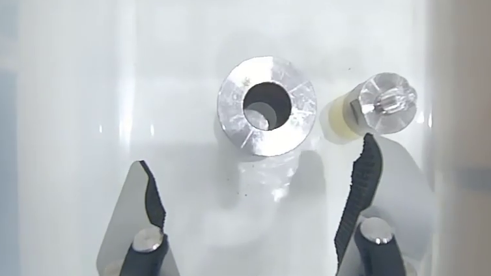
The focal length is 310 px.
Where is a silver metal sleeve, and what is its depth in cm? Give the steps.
Location: (279, 134)
Endpoints: (231, 71), (301, 142)
Size in pixels = sqrt((301 - 231)**2 + (142 - 71)**2) = 100 px
Real size ~ 3.8 cm
Depth = focal length * real size / size in pixels = 310 * 3.8 / 100 = 11.8 cm
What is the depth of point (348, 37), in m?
0.171
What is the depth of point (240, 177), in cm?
17.0
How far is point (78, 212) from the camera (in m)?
0.162
